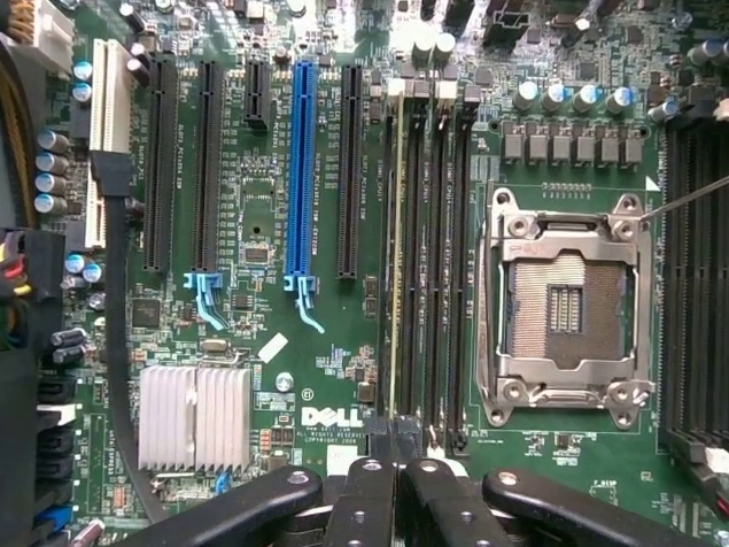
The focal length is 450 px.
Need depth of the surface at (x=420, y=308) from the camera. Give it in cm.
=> About 19.5 centimeters.
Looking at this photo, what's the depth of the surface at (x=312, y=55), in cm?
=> About 20.0 centimeters.
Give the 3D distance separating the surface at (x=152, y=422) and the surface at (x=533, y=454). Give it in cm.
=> About 16.3 centimeters.
